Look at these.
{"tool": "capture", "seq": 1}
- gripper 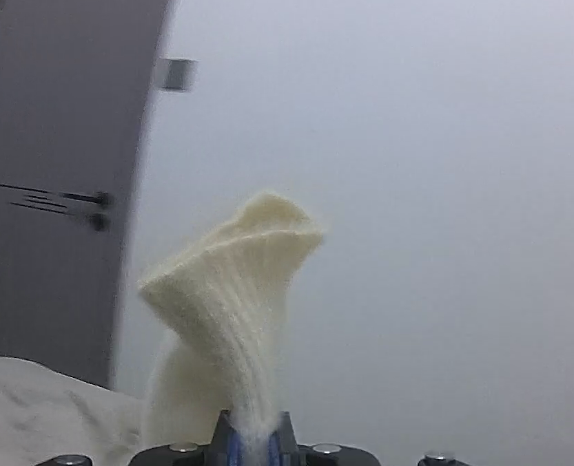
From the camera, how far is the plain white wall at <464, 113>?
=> Along the camera's viewing axis, the plain white wall at <464, 113> is 102.2 cm out.
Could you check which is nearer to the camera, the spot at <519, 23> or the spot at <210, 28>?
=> Weighing the spot at <519, 23> against the spot at <210, 28> for camera distance, the nearer is the spot at <519, 23>.
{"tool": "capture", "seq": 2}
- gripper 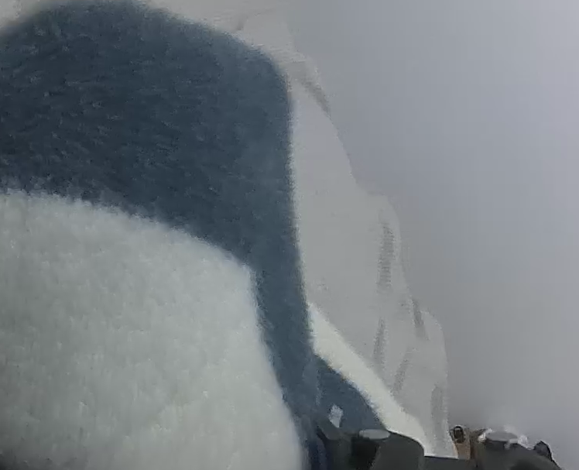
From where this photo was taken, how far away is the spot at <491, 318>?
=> The spot at <491, 318> is at a depth of 118.1 cm.
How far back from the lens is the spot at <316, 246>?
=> Along the camera's viewing axis, the spot at <316, 246> is 55.2 cm out.
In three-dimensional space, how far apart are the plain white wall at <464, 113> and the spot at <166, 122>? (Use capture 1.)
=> distance from the plain white wall at <464, 113> to the spot at <166, 122> is roughly 69.2 cm
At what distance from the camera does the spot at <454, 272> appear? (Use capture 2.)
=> Relative to the camera, the spot at <454, 272> sits at a depth of 117.9 cm.
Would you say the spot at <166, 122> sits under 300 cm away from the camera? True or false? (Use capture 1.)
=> True
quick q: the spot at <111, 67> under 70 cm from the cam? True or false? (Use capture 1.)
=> False
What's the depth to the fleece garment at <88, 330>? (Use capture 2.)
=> The camera is separated from the fleece garment at <88, 330> by 8.5 cm.
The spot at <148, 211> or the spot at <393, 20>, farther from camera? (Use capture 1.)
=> Ranking the spot at <148, 211> and the spot at <393, 20> by depth, the farther comes out as the spot at <148, 211>.
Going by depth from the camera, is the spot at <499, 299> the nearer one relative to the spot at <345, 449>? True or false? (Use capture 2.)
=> False
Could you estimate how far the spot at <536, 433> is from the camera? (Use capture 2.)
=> The estimated depth of the spot at <536, 433> from the camera is 121.5 cm.
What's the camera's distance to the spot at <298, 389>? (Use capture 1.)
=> The spot at <298, 389> appears at a camera distance of 113.9 cm.
